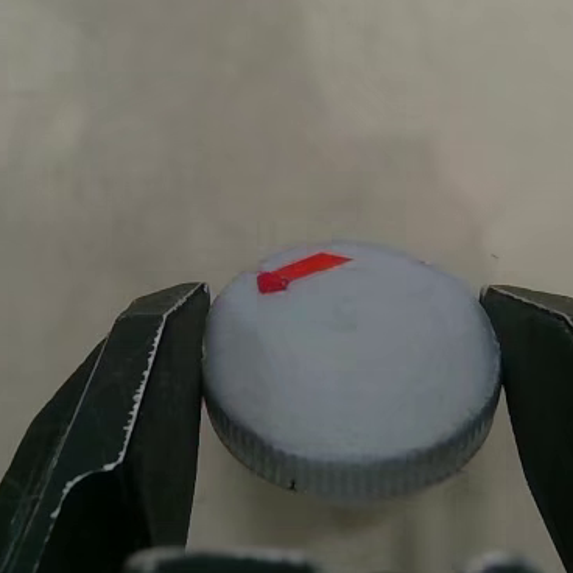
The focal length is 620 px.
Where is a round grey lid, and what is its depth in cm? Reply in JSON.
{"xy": [349, 363], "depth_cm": 8.6}
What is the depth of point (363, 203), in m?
0.14
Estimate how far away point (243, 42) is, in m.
0.15
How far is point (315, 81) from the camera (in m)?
0.14
